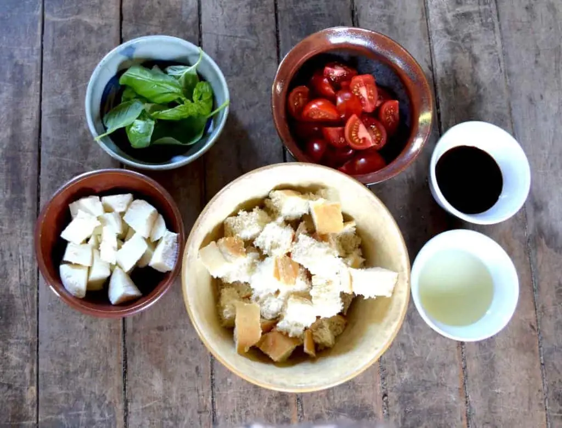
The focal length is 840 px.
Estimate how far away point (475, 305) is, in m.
0.86
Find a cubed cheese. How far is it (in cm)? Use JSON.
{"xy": [165, 253], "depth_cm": 80.2}
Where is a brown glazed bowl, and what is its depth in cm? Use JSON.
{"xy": [366, 62], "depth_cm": 85.1}
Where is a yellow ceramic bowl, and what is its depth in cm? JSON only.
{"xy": [361, 311], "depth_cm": 79.3}
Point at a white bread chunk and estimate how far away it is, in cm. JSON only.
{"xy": [373, 281], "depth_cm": 75.3}
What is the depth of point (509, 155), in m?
0.86
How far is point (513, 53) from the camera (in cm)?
93.5
